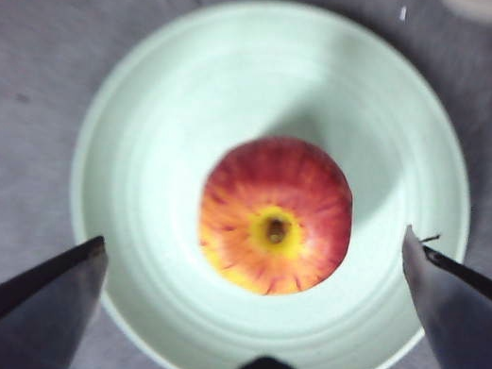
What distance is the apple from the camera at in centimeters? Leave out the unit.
17

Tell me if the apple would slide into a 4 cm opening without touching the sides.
no

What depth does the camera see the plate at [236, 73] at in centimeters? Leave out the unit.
23

